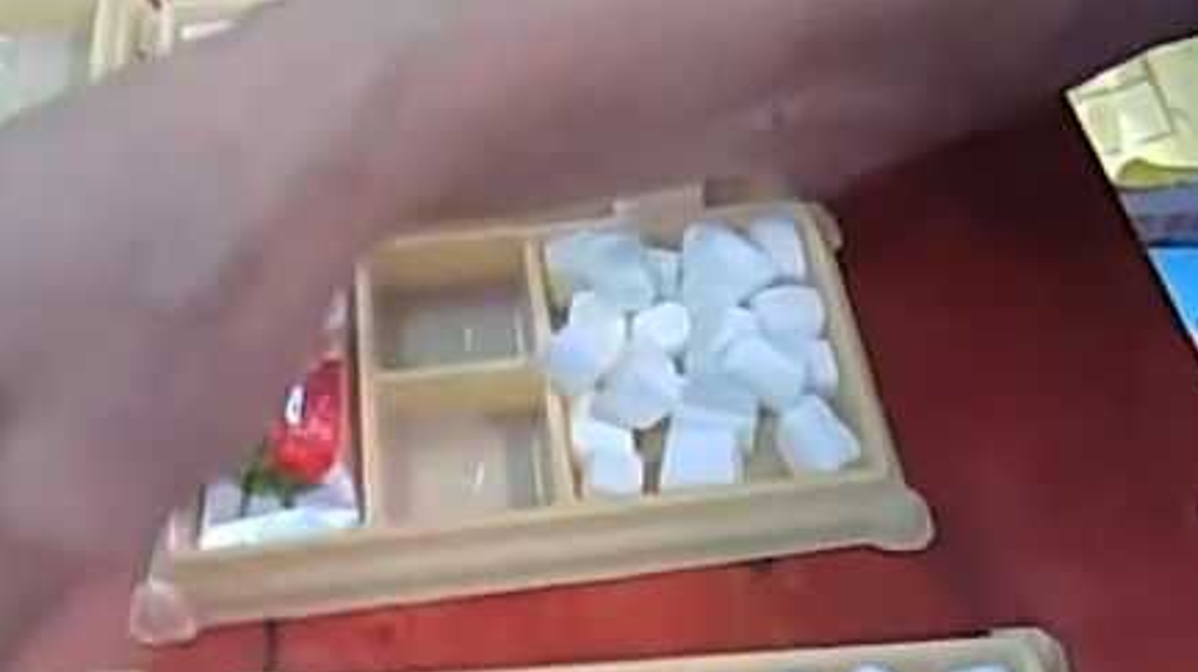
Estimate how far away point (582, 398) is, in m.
0.294
